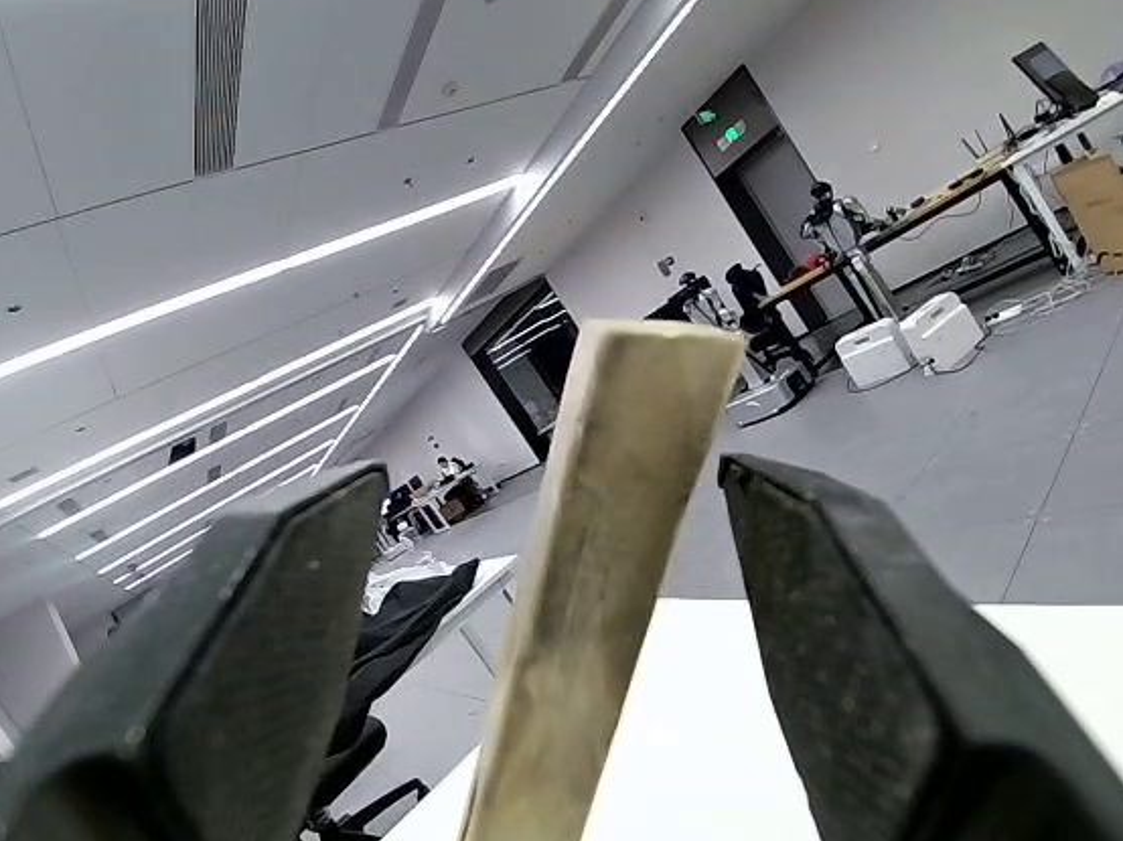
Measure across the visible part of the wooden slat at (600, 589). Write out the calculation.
Real size ~ 2.1 cm
Edges: (525, 568), (654, 605)
Size in the image = sqrt((654 - 525)**2 + (605 - 568)**2) = 134 px
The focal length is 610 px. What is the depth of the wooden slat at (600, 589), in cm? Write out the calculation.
Distance from the camera = focal length * real size / size in the image = 610 * 2.1 / 134 = 9.6 cm
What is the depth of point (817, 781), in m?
0.073
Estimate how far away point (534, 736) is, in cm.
10.1
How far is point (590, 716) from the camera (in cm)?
10.1
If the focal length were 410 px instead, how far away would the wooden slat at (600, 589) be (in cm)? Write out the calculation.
Distance from the camera = focal length * real size / size in the image = 410 * 2.1 / 134 = 6.4 cm
